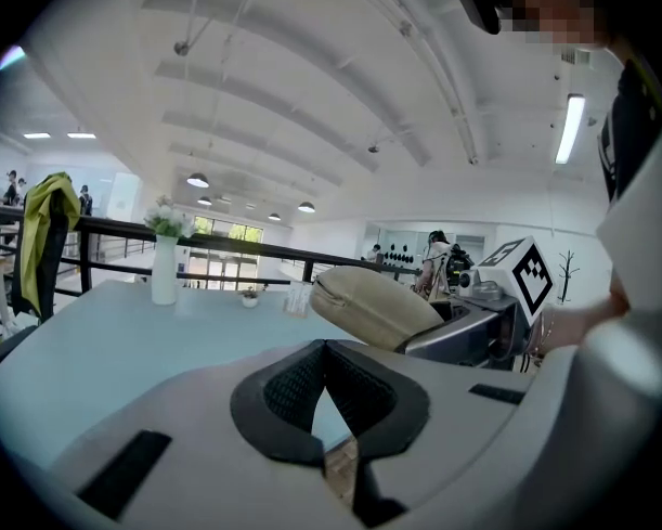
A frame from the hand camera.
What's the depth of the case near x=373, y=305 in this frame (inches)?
5.4
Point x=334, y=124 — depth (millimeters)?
2847
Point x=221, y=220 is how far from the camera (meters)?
5.761
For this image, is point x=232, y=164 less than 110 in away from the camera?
No.
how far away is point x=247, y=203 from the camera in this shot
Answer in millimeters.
5881
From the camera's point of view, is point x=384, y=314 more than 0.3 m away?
No.
